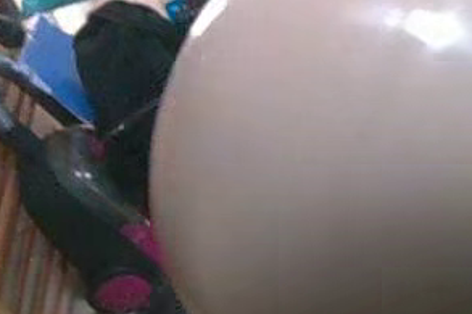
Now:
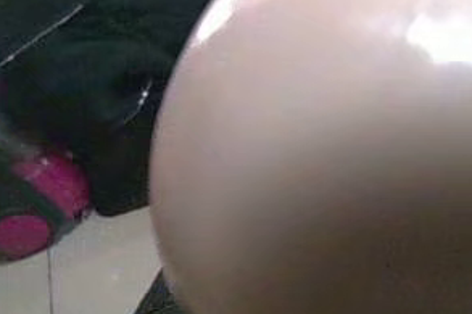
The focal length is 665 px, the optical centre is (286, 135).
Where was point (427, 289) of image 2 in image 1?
on the gripper
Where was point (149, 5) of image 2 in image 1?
hidden
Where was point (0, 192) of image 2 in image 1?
[108, 252]
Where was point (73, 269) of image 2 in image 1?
out of view
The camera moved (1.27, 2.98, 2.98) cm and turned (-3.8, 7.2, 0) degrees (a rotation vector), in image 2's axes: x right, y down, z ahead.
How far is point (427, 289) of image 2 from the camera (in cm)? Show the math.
In image 1: it moves with the camera, so can't triangulate
Depth by eye ≈ 4.9 cm
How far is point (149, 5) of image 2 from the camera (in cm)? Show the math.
In image 1: hidden, so can't triangulate
Depth by eye ≈ 93.8 cm
